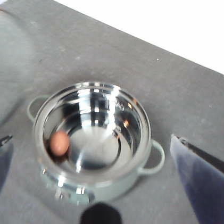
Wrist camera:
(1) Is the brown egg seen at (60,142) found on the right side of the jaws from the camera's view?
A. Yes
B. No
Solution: B
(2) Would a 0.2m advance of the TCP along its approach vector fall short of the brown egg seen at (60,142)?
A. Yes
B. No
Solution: A
